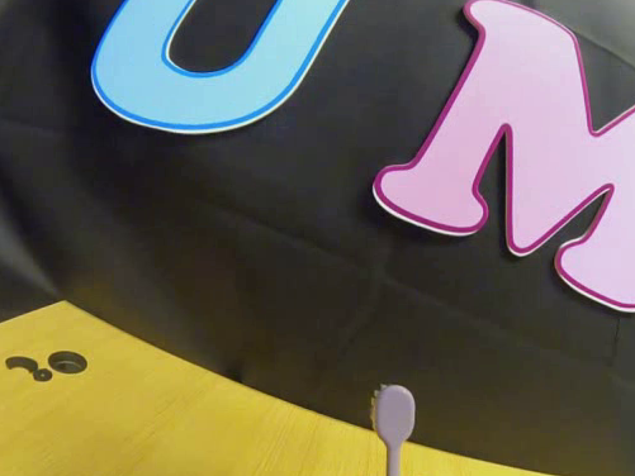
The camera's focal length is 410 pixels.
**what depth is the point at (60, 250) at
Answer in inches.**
20.6 in

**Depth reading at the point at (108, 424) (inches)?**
13.9 in

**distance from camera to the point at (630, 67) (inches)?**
12.9 in

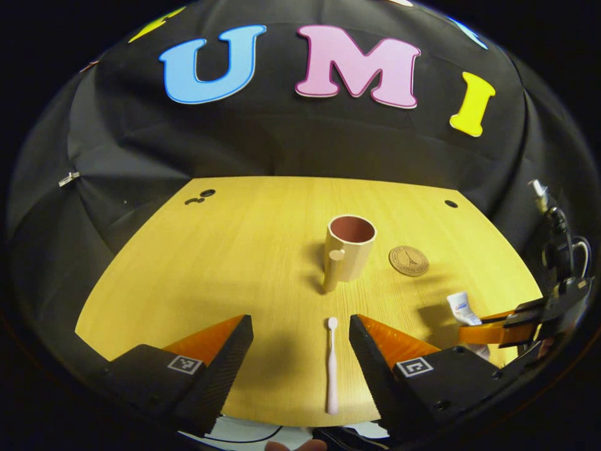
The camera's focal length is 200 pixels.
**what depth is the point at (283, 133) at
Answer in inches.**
21.8 in

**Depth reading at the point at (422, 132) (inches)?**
19.6 in

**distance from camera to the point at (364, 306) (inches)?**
11.2 in

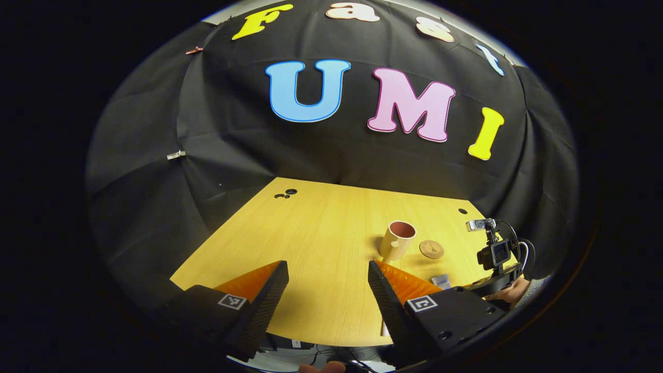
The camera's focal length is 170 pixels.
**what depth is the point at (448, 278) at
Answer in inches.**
12.0 in

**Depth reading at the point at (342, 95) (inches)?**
21.3 in

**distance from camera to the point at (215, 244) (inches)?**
14.8 in

